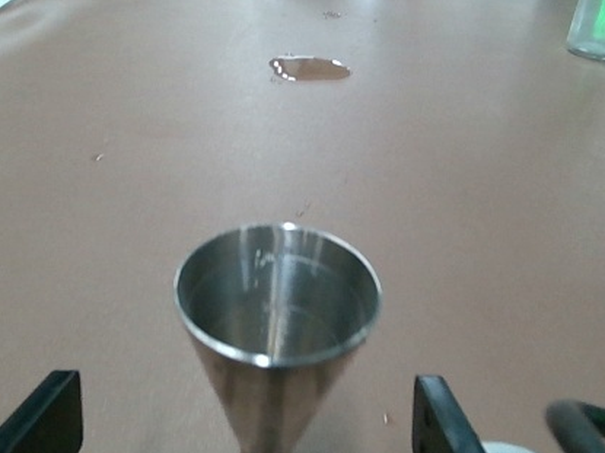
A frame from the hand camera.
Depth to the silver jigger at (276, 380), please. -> 0.118 meters.
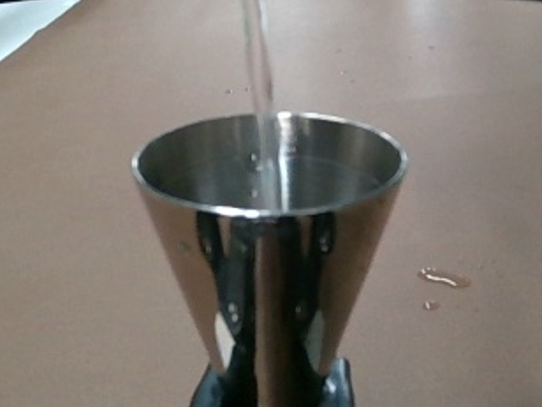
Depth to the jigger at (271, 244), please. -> 0.096 meters.
